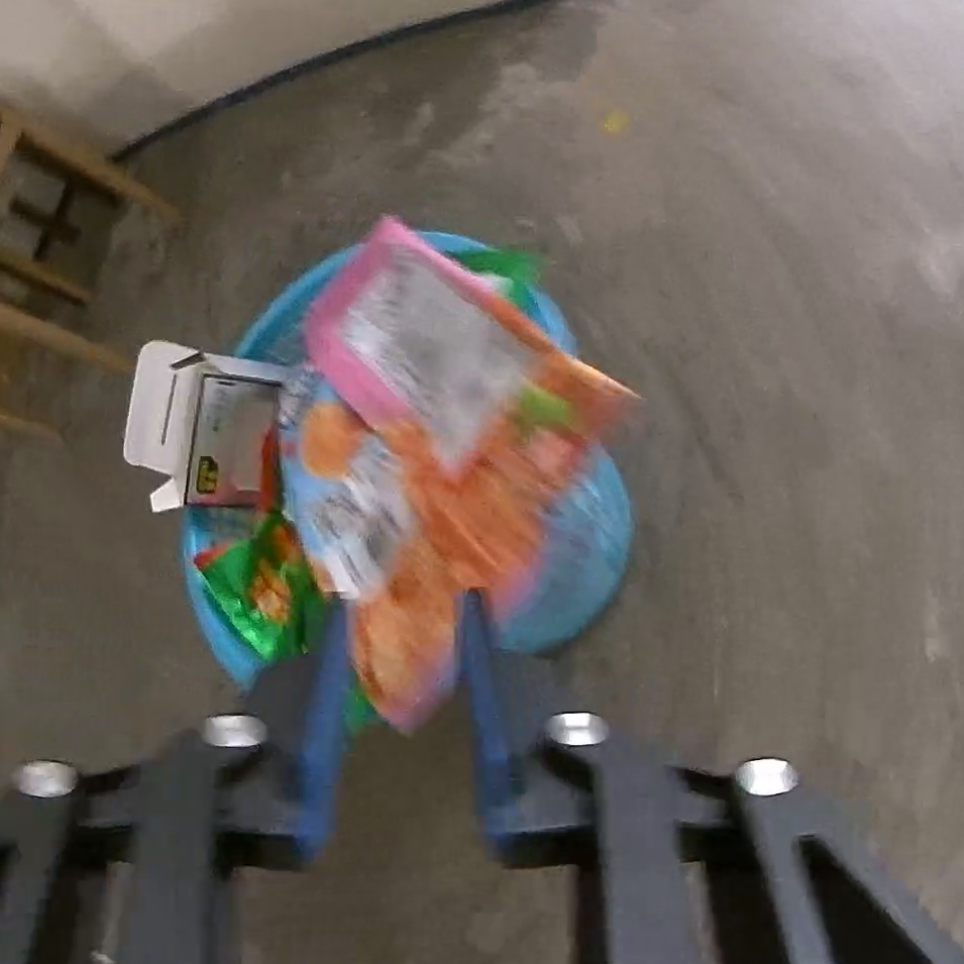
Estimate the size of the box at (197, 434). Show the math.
Physical size ≈ 9.1 cm
Edges: (182, 504), (215, 355)
Size in the image = √((215 - 182)² + (504 - 355)²) = 153 px
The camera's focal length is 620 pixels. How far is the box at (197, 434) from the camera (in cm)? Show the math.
Depth = focal length · physical size / size in the image = 620 · 9.1 / 153 = 36.9 cm
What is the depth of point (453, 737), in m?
0.43
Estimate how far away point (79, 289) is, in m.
1.12
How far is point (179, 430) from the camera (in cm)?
35.6
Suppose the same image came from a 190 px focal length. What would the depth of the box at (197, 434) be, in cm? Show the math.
Depth = focal length · physical size / size in the image = 190 · 9.1 / 153 = 11.3 cm
